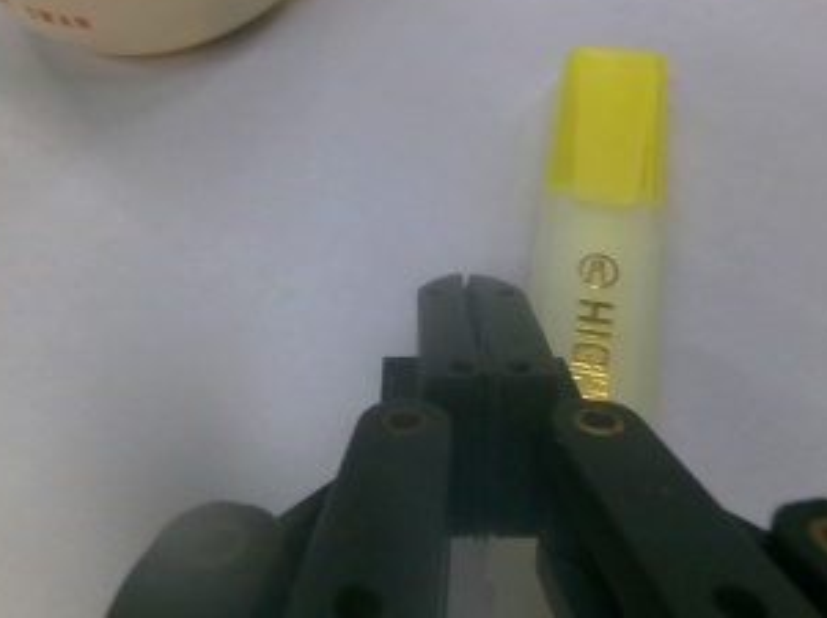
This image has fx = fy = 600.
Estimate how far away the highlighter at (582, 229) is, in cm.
12.1
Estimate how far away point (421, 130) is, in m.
0.146
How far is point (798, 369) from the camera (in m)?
0.116
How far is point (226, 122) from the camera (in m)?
0.153
